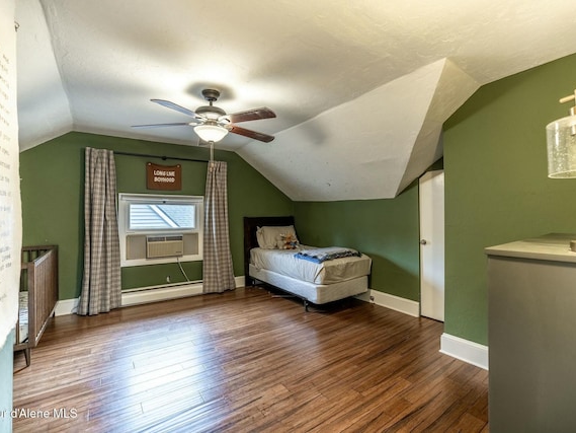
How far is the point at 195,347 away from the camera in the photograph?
9.18 feet

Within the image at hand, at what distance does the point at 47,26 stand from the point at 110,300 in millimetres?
3255

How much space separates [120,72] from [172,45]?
664 millimetres

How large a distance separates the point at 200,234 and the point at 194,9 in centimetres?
355

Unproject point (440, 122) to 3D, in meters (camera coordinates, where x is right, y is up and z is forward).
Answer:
(1.44, 0.89, 2.62)

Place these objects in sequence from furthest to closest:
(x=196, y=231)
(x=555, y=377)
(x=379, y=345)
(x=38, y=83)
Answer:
(x=196, y=231) > (x=379, y=345) > (x=38, y=83) > (x=555, y=377)

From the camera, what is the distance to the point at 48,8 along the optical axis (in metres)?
1.60

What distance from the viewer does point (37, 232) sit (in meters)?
3.64

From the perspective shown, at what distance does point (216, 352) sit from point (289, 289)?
1.60m

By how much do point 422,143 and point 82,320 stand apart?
14.6 feet

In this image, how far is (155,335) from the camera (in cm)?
310

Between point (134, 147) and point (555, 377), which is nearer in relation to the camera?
point (555, 377)

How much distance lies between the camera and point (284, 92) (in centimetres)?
263

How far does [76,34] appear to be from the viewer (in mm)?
1817

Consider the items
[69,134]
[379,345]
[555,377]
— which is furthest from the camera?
[69,134]

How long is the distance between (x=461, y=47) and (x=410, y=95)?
553 millimetres

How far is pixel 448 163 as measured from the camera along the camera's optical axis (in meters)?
2.61

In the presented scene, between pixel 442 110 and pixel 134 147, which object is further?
pixel 134 147

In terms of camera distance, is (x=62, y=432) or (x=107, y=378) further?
(x=107, y=378)

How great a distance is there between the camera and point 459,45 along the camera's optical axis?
6.07ft

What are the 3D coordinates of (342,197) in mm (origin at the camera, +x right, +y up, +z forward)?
(884, 308, 4521)

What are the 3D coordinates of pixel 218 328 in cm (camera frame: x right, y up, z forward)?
(-79, -127, 326)

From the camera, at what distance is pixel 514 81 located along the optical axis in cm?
218
